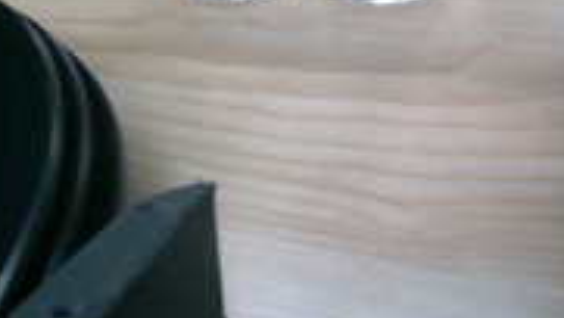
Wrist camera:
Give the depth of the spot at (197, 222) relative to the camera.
roughly 92 millimetres
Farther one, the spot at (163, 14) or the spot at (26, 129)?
the spot at (163, 14)
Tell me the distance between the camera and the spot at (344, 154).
roughly 207 millimetres
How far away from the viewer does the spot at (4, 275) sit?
roughly 152 millimetres
